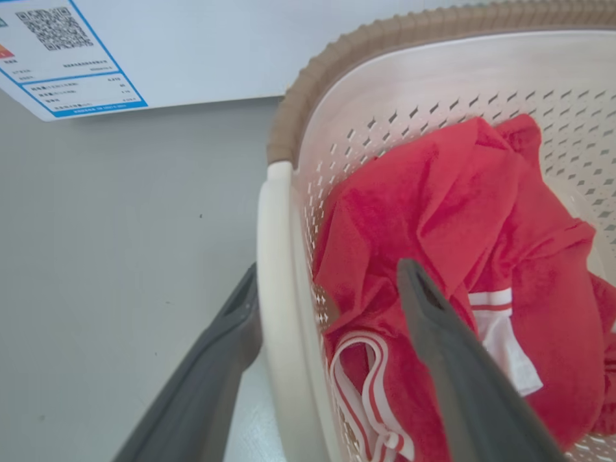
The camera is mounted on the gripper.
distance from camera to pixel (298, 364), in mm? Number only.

76

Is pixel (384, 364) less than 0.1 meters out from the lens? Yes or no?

no

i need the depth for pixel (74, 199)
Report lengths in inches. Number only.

9.8

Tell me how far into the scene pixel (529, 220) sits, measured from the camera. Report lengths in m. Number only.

0.160

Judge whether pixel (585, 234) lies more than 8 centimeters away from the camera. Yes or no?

yes

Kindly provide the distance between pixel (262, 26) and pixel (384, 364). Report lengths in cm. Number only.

20.4

